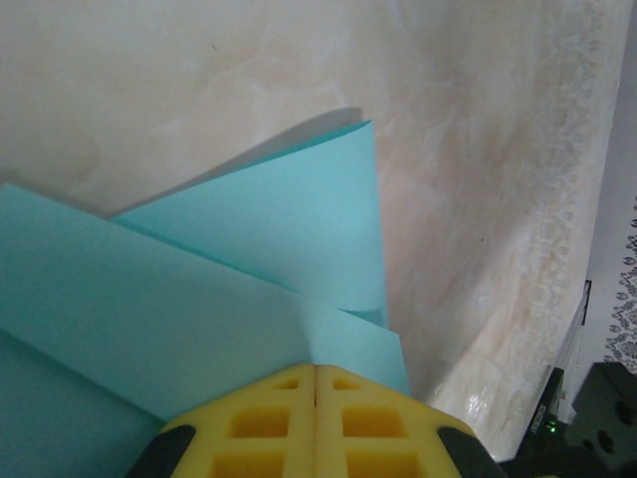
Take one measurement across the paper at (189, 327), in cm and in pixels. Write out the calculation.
Physical size ≈ 2.8 cm
Edges: (156, 415), (214, 263)
Size in pixels = √((214 − 156)² + (415 − 263)²) = 163 px
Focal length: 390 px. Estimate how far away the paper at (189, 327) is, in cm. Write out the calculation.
Distance from the camera = focal length × physical size / size in pixels = 390 × 2.8 / 163 = 6.7 cm
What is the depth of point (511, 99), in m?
0.18
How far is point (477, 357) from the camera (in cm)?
20.9
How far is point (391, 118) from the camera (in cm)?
10.7
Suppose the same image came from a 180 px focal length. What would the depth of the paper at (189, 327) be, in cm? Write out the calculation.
Distance from the camera = focal length × physical size / size in pixels = 180 × 2.8 / 163 = 3.1 cm
